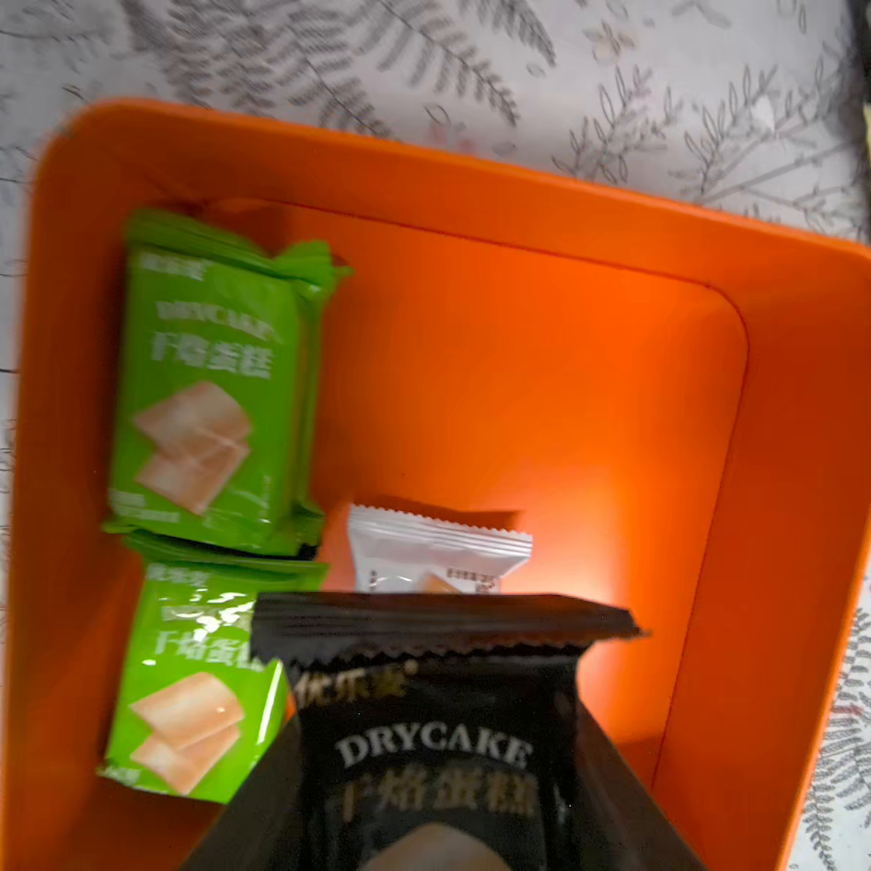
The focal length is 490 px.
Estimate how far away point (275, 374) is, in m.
0.124
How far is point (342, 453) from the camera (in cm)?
15.8
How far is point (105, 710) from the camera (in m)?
0.140
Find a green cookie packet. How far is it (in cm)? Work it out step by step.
Location: (202, 700)
Endpoints: (183, 796), (226, 553)
Apparent size = √((226 - 183)² + (796 - 553)²) = 247 px
Actual size ≈ 6.6 cm
Depth = focal length · actual size / apparent size = 490 · 6.6 / 247 = 13.1 cm
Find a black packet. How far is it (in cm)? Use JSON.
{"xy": [444, 757], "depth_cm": 6.7}
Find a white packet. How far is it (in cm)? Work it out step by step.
Location: (415, 554)
Endpoints: (351, 547), (514, 570)
Apparent size = √((514 - 351)² + (570 - 547)²) = 165 px
Actual size ≈ 5.0 cm
Depth = focal length · actual size / apparent size = 490 · 5.0 / 165 = 14.8 cm
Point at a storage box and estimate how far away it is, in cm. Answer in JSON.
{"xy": [628, 367], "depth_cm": 15.7}
